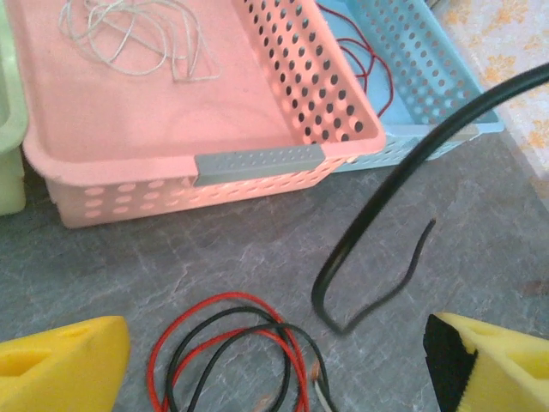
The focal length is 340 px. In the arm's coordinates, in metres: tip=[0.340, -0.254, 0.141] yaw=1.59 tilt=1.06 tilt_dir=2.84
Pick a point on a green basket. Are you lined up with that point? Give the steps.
Green basket: pixel (14, 119)
Where the gripper would land if it went straight down: (170, 366)
Error right in the image ≈ -0.090 m
Error up in the image ≈ 0.075 m
Image right, in the arm's axes = (cos(yaw), sin(yaw)) = (cos(1.59), sin(1.59)) = (-0.019, 1.000)
Image up, in the arm's axes = (-sin(yaw), cos(yaw)) = (-1.000, -0.019)
Move = error right · image right + error up · image up = -0.090 · (-0.019, 1.000) + 0.075 · (-1.000, -0.019) = (-0.073, -0.091) m
New position = tip + move = (0.340, -0.254) + (-0.073, -0.091) = (0.267, -0.345) m
Distance to move = √((-0.073)² + (-0.091)²) = 0.117 m
Lined up (within 0.02 m)? 0.117 ≥ 0.02, so no
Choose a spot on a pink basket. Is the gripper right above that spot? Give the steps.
Pink basket: pixel (123, 146)
Where the gripper would land if it went straight down: (170, 366)
Error right in the image ≈ -0.053 m
Error up in the image ≈ 0.135 m
Image right, in the arm's axes = (cos(yaw), sin(yaw)) = (cos(1.59), sin(1.59)) = (-0.019, 1.000)
Image up, in the arm's axes = (-sin(yaw), cos(yaw)) = (-1.000, -0.019)
Move = error right · image right + error up · image up = -0.053 · (-0.019, 1.000) + 0.135 · (-1.000, -0.019) = (-0.134, -0.056) m
New position = tip + move = (0.340, -0.254) + (-0.134, -0.056) = (0.206, -0.310) m
Distance to move = √((-0.134)² + (-0.056)²) = 0.145 m
Lined up (within 0.02 m)? 0.145 ≥ 0.02, so no
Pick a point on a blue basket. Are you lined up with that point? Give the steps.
Blue basket: pixel (433, 81)
Where the gripper would land if it went straight down: (170, 366)
Error right in the image ≈ 0.252 m
Error up in the image ≈ 0.316 m
Image right, in the arm's axes = (cos(yaw), sin(yaw)) = (cos(1.59), sin(1.59)) = (-0.019, 1.000)
Image up, in the arm's axes = (-sin(yaw), cos(yaw)) = (-1.000, -0.019)
Move = error right · image right + error up · image up = 0.252 · (-0.019, 1.000) + 0.316 · (-1.000, -0.019) = (-0.321, 0.246) m
New position = tip + move = (0.340, -0.254) + (-0.321, 0.246) = (0.019, -0.008) m
Distance to move = √((-0.321)² + 0.246²) = 0.404 m
Lined up (within 0.02 m)? 0.404 ≥ 0.02, so no
